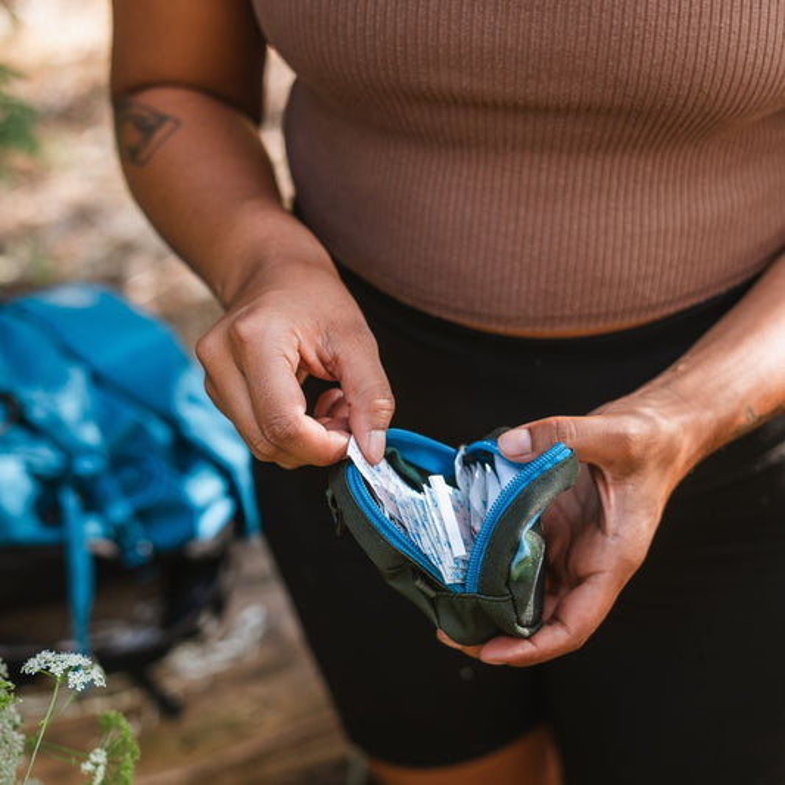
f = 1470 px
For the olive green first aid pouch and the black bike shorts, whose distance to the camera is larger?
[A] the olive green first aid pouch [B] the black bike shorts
[B] the black bike shorts
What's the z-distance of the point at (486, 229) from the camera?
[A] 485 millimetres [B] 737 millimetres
[B] 737 millimetres
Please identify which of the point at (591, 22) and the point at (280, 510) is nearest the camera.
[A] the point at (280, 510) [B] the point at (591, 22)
[B] the point at (591, 22)
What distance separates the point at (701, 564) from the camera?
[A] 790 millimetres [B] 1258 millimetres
[A] 790 millimetres
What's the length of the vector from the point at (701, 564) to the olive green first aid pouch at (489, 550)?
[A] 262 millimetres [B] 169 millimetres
[B] 169 millimetres
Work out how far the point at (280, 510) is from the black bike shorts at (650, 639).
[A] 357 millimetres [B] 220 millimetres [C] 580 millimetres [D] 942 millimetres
[B] 220 millimetres
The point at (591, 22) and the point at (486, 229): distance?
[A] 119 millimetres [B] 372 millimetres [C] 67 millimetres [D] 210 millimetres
[A] 119 millimetres
